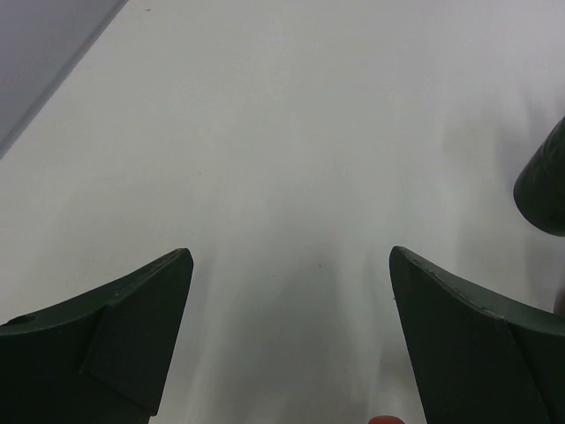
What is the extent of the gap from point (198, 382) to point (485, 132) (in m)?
0.246

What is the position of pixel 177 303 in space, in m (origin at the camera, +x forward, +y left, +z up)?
(0.131, 0.042, -0.035)

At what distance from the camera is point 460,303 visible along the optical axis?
0.286ft

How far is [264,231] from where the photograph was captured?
0.686 ft

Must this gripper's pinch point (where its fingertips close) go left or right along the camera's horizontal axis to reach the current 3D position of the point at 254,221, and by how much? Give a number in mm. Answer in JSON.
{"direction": "left", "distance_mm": 21}

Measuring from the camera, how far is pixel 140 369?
10.0cm

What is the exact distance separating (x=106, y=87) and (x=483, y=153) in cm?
28.2

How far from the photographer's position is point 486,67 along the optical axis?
27.4 centimetres

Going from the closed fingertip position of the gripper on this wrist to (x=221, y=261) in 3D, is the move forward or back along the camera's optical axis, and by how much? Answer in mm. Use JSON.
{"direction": "forward", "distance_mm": 51}

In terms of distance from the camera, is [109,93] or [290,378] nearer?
[290,378]

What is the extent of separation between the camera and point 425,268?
0.113m

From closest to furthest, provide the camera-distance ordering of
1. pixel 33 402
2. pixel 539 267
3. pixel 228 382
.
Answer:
1. pixel 33 402
2. pixel 228 382
3. pixel 539 267

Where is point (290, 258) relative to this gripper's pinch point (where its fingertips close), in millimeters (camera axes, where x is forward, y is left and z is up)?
(52, -1, -8)

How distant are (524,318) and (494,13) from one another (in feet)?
1.101

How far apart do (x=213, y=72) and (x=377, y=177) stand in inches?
5.99

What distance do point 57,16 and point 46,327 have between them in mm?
345

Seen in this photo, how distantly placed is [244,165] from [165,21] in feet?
0.562

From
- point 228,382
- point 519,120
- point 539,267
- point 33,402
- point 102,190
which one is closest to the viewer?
point 33,402

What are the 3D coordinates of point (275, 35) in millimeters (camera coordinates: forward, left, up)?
(290, 9, 150)

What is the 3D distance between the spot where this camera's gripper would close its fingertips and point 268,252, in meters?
0.055

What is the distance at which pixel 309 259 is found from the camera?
20.2 centimetres

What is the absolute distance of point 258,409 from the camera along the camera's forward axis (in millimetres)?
167

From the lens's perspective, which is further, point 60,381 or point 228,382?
point 228,382

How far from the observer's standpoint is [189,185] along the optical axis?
0.223m

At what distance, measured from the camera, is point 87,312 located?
79 mm

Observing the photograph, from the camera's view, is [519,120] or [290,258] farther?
[519,120]

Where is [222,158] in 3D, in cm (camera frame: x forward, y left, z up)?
(23.3, 4.3, 3.6)
